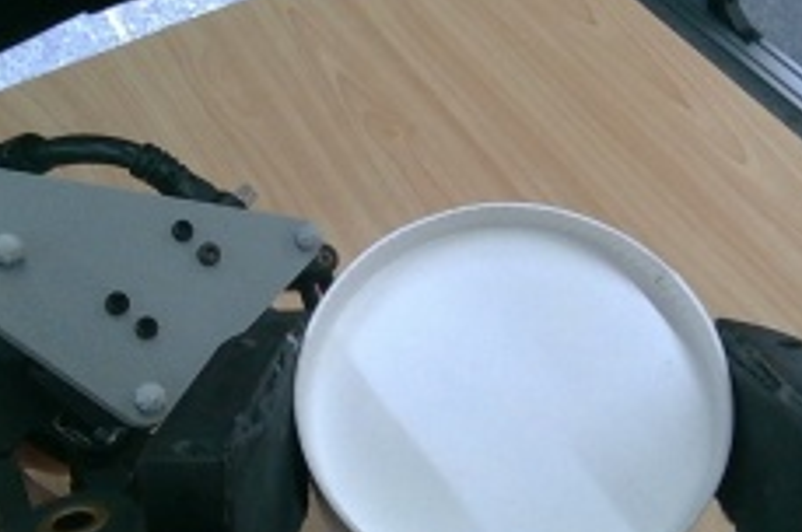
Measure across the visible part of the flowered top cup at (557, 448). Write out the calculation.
Actual span ≈ 4.8 cm
Edges: (320, 493), (730, 416)
Apparent span = √((730 - 320)² + (493 - 416)²) = 417 px
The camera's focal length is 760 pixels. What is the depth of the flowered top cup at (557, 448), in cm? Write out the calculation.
Depth = focal length × actual span / apparent span = 760 × 4.8 / 417 = 8.7 cm
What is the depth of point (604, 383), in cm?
9.1
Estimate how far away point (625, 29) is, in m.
0.493
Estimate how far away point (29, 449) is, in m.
0.186
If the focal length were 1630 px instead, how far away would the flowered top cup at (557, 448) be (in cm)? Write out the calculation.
Depth = focal length × actual span / apparent span = 1630 × 4.8 / 417 = 18.8 cm
